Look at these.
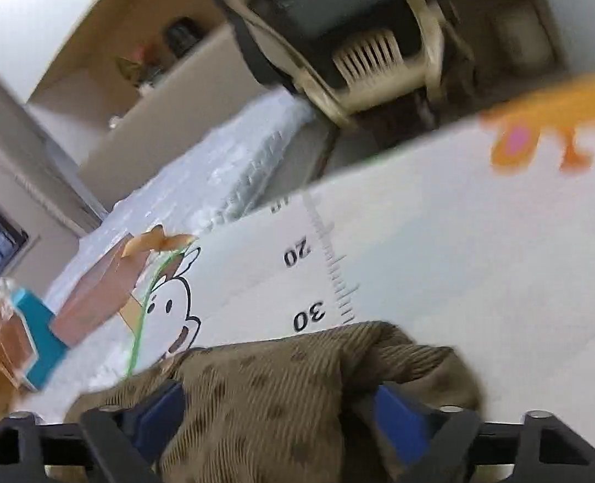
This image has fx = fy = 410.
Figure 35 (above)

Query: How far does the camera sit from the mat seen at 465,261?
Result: Somewhere near 268 millimeters.
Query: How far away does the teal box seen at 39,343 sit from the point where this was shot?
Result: Close to 721 millimeters.
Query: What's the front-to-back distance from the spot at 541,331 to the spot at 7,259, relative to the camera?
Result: Looks like 2026 millimeters.
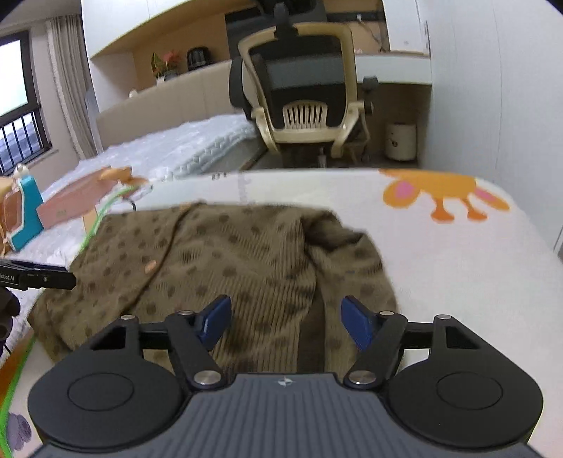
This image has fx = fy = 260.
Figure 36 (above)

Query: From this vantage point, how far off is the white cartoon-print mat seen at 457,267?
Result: 201 millimeters.
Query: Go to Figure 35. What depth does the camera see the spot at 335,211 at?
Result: Roughly 417 millimeters.
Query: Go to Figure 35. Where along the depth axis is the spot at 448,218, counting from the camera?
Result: Estimated at 310 millimeters.
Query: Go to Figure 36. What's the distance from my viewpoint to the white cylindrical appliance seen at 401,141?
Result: Close to 1598 millimeters.
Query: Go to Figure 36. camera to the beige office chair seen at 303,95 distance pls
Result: Its depth is about 985 millimeters.
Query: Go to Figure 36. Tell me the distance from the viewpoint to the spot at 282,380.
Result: That's 53 millimeters.
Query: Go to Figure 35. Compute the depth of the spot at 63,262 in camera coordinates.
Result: The spot at 63,262 sits about 2498 millimeters away.
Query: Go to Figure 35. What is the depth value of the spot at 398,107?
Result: I'd estimate 1083 millimeters.
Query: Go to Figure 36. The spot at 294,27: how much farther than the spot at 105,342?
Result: Around 647 millimeters, I think.
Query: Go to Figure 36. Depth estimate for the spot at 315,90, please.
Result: The camera is 955 millimeters from the spot at 315,90.
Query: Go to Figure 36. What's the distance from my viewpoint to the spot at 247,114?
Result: That's 1081 millimeters.
